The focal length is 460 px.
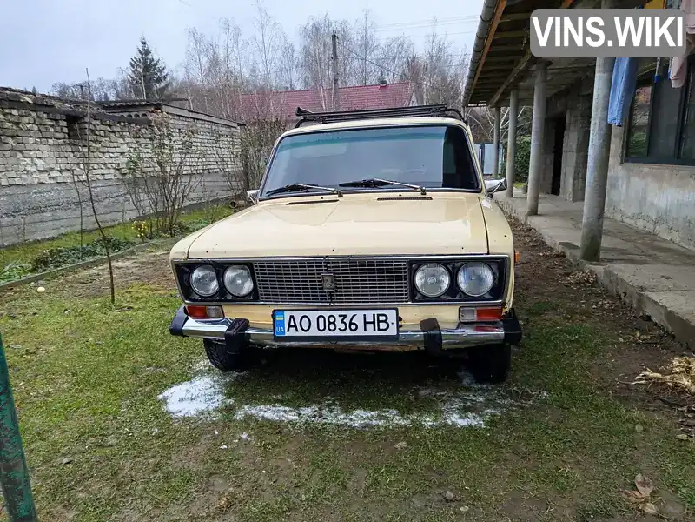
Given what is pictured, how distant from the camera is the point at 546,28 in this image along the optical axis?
5.41 metres

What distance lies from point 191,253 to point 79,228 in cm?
810

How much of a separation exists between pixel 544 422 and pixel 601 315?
1.94 metres

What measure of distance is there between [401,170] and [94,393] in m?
2.70

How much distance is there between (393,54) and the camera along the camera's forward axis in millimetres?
38594

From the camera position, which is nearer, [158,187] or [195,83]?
[158,187]

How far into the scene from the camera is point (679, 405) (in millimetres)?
2641

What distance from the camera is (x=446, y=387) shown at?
9.67 ft

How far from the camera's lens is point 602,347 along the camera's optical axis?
3.44 metres

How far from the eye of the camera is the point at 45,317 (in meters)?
4.68

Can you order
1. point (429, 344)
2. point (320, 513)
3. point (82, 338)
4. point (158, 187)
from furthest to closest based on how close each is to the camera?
point (158, 187) → point (82, 338) → point (429, 344) → point (320, 513)

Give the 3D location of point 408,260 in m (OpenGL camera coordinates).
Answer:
(0.32, 0.00, -2.39)

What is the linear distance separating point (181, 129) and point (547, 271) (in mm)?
11812

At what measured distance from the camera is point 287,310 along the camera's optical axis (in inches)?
101

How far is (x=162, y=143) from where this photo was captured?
391 inches

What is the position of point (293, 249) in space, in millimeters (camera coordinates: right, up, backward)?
(-296, 64, -2492)

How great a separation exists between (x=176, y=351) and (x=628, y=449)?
3158 millimetres

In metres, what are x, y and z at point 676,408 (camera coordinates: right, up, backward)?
(1.88, -0.84, -2.61)

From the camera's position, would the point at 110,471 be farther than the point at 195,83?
No

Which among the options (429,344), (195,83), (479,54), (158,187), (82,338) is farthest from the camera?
(195,83)

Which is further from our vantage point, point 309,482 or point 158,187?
point 158,187

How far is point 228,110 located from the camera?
1120 inches

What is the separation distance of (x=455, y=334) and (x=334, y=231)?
86 centimetres
